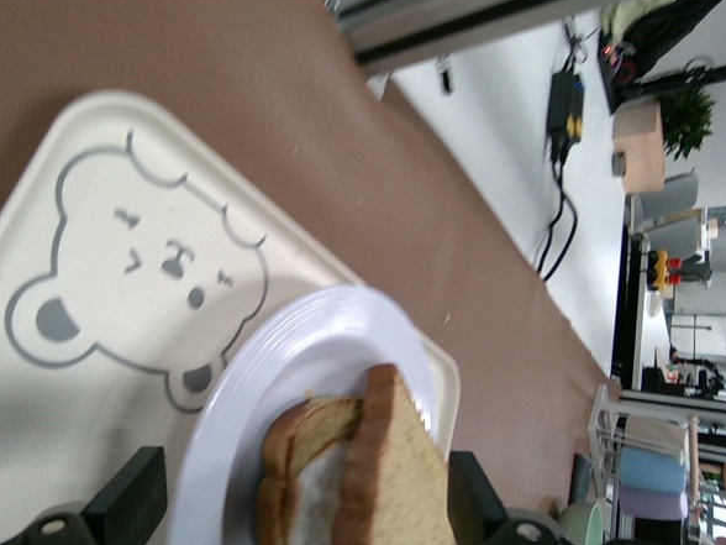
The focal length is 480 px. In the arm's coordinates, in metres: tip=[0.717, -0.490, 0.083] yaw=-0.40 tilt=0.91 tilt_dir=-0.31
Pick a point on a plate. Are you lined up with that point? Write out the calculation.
Plate: pixel (316, 349)
Spot straight below the gripper: (210, 446)
Error right in the picture ≈ 0.079 m
Error up in the picture ≈ 0.031 m
Picture right, in the arm's axes = (cos(yaw), sin(yaw)) = (cos(-0.40), sin(-0.40)) = (0.921, -0.389)
Picture up, in the arm's axes = (-sin(yaw), cos(yaw)) = (0.389, 0.921)
Move = error right × picture right + error up × picture up = 0.079 × (0.921, -0.389) + 0.031 × (0.389, 0.921) = (0.085, -0.002) m
Target = tip + move = (0.717, -0.490) + (0.085, -0.002) = (0.802, -0.492) m
Length of the move = √(0.085² + (-0.002)²) = 0.085 m
Lined up (within 0.02 m)? 0.085 ≥ 0.02, so no
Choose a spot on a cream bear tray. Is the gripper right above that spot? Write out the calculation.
Cream bear tray: pixel (132, 260)
Spot straight below the gripper: (210, 446)
Error right in the picture ≈ -0.014 m
Error up in the picture ≈ 0.079 m
Picture right, in the arm's axes = (cos(yaw), sin(yaw)) = (cos(-0.40), sin(-0.40)) = (0.921, -0.389)
Picture up, in the arm's axes = (-sin(yaw), cos(yaw)) = (0.389, 0.921)
Move = error right × picture right + error up × picture up = -0.014 × (0.921, -0.389) + 0.079 × (0.389, 0.921) = (0.018, 0.078) m
Target = tip + move = (0.717, -0.490) + (0.018, 0.078) = (0.735, -0.412) m
Length of the move = √(0.018² + 0.078²) = 0.080 m
Lined up (within 0.02 m)? 0.080 ≥ 0.02, so no
